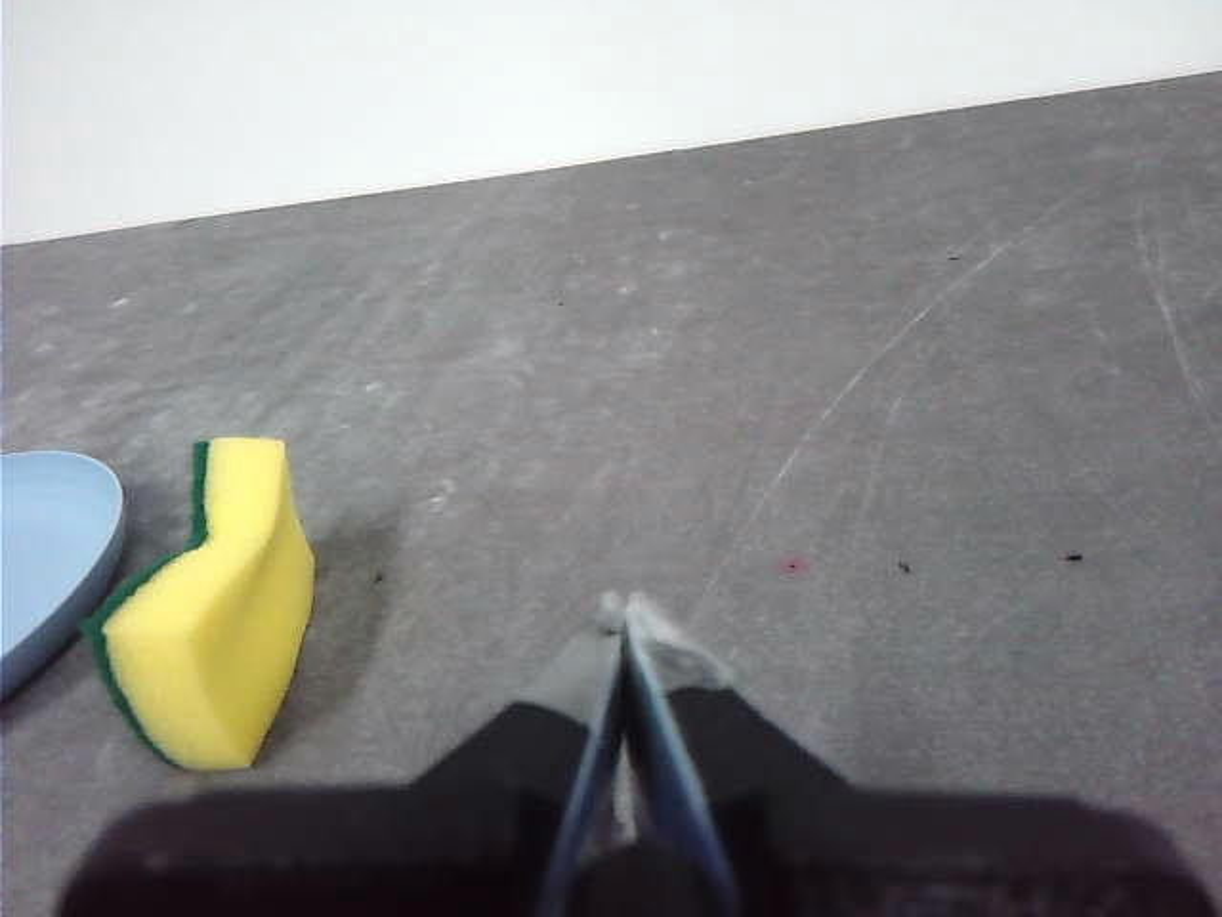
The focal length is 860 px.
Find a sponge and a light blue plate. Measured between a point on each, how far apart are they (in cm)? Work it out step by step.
Sponge: at (197, 639), depth ≈ 22.8 cm
Light blue plate: at (62, 497), depth ≈ 40.0 cm
Gap across the image ≈ 15.1 cm
Depth gap = 40.0 − 22.8 = 17.2 cm
Distance = √(gap across the image² + depth gap²) = √(15.1² + 17.2²) = 22.9 cm
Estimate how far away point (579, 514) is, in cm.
34.6
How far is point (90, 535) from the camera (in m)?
0.376
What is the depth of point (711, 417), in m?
0.386
